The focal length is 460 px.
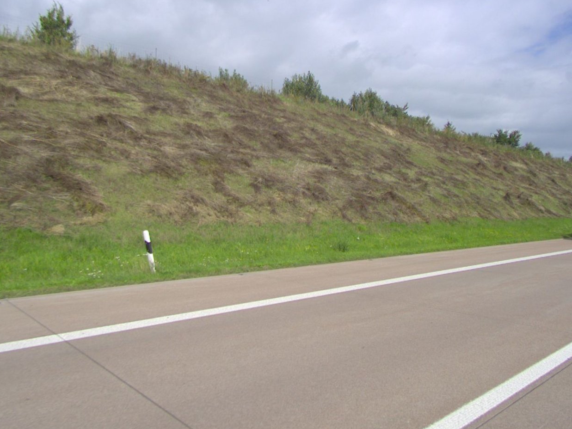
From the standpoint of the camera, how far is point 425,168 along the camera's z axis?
118 ft

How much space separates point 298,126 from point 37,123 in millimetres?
17762

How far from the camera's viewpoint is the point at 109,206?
14.2m

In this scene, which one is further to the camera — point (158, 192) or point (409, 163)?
point (409, 163)

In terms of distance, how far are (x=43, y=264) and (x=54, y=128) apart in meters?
8.17

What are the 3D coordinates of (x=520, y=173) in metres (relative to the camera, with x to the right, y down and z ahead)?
(25.08, -4.26, 51.55)

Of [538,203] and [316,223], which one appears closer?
[316,223]

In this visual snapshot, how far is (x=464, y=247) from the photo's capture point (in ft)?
60.3

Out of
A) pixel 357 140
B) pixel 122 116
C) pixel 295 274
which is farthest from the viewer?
pixel 357 140

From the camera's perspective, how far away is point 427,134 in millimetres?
48219

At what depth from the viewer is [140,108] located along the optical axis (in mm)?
21765

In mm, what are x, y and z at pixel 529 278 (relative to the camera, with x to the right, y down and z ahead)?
(5282, 1327, 10512)

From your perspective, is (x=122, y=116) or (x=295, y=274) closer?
(x=295, y=274)

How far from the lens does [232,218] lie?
17.0m

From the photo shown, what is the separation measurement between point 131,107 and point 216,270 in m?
14.2

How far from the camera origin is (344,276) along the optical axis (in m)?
10.1

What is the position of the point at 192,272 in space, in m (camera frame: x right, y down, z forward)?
(-2.05, 1.21, 9.91)

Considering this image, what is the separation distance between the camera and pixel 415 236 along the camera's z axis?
22.0 m

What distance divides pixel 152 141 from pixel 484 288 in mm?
14679

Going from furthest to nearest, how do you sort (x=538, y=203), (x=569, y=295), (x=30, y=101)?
(x=538, y=203)
(x=30, y=101)
(x=569, y=295)

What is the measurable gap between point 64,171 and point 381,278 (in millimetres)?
10692

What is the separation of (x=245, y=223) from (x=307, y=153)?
11.0 m

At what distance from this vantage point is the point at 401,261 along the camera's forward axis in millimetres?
13029
